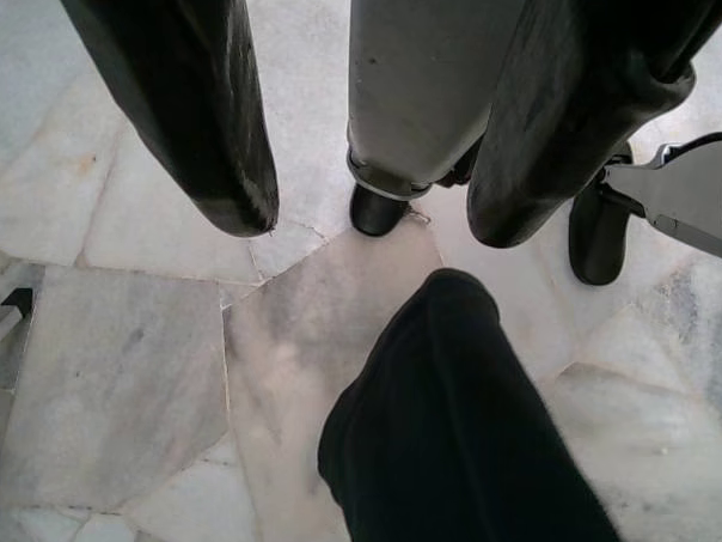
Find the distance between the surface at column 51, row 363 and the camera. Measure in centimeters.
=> About 60.9 cm.
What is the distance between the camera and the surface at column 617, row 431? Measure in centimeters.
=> Depth: 60.7 cm.
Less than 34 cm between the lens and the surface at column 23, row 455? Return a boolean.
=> false
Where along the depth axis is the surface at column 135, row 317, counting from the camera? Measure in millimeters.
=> Close to 608 mm.
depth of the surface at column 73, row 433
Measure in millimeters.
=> Somewhere near 608 mm.
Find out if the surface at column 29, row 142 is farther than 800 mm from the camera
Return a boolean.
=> false
